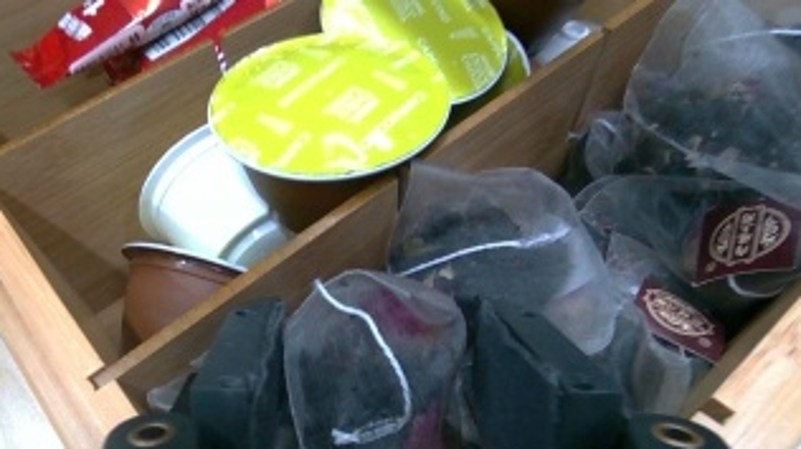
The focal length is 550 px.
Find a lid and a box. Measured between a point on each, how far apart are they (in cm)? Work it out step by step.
Lid: at (330, 105), depth ≈ 11.6 cm
Box: at (29, 158), depth ≈ 13.0 cm
Difference across the image ≈ 7.2 cm
Depth difference = 13.0 - 11.6 = 1.4 cm
Distance = √(difference across the image² + depth difference²) = √(7.2² + 1.4²) = 7.3 cm
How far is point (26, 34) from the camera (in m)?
0.174
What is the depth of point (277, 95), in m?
0.120
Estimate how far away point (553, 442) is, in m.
0.068
